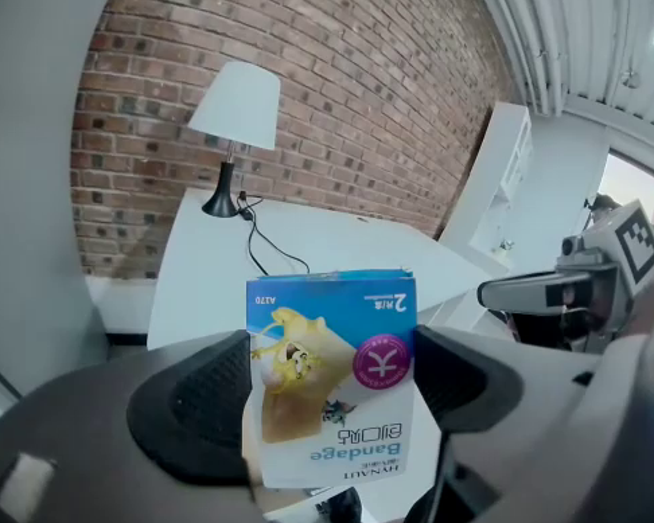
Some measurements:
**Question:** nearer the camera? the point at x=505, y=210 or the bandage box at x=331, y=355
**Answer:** The bandage box at x=331, y=355, by the look of it.

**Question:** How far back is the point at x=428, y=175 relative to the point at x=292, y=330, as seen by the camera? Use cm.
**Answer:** It's 106.9 cm deeper.

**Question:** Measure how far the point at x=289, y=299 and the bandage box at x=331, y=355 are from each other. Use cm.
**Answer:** ~3.2 cm

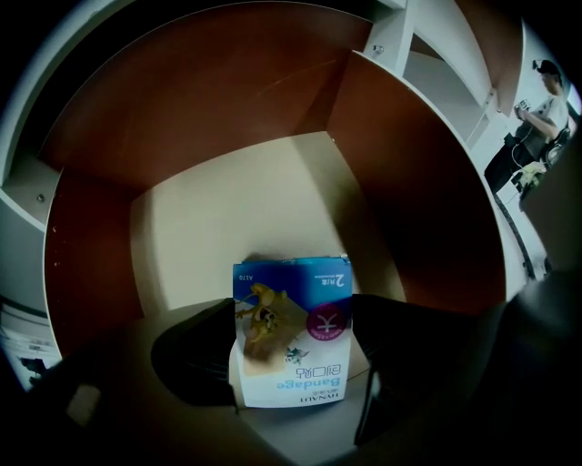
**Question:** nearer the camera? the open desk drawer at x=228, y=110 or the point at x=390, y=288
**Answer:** The open desk drawer at x=228, y=110, by the look of it.

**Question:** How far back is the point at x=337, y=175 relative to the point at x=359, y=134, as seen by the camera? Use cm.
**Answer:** It's 3.4 cm deeper.

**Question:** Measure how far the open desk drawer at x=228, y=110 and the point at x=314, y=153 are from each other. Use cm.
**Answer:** ~9.7 cm

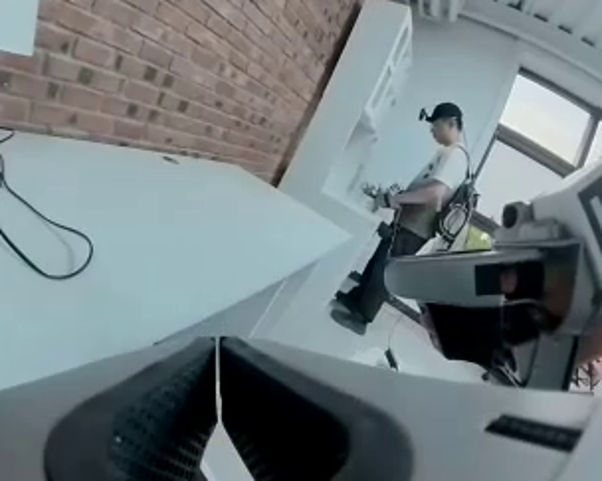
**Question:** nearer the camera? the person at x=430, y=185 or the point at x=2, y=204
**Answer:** The point at x=2, y=204, by the look of it.

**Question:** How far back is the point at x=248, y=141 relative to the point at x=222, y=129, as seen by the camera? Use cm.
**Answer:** It's 22.1 cm deeper.

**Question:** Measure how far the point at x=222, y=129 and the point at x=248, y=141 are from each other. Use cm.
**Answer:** ~23.3 cm

